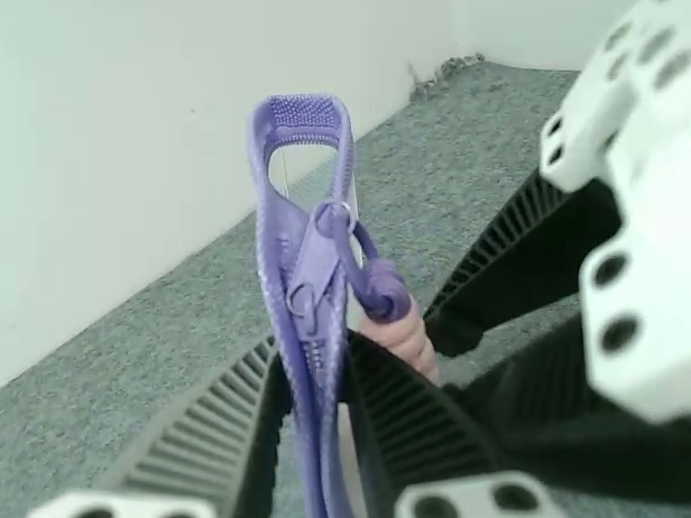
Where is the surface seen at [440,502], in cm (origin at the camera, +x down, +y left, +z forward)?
(3.4, -1.3, 7.3)

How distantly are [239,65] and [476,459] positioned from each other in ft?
1.57

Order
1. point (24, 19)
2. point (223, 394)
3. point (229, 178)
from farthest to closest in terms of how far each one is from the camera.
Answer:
point (229, 178) > point (24, 19) > point (223, 394)

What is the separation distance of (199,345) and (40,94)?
23.4 cm

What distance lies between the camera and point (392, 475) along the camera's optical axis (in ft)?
0.26

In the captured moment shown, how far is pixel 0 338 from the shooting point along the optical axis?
453 mm

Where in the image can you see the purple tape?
[302,211]

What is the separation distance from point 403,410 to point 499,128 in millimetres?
476

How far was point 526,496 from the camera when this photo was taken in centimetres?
7.3

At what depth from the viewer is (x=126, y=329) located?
458 millimetres

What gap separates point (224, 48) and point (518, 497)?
483 millimetres

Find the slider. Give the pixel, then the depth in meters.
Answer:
(310, 289), 0.114 meters

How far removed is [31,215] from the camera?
16.87 inches

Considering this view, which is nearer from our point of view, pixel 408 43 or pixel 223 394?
pixel 223 394

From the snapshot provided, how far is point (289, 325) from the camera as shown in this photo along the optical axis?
111 mm

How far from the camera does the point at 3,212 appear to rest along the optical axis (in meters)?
0.42

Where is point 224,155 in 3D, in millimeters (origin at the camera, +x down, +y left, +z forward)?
(-108, 125, 527)

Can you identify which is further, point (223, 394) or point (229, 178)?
point (229, 178)

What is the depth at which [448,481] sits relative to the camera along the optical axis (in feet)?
0.26

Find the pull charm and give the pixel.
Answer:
[386, 306]
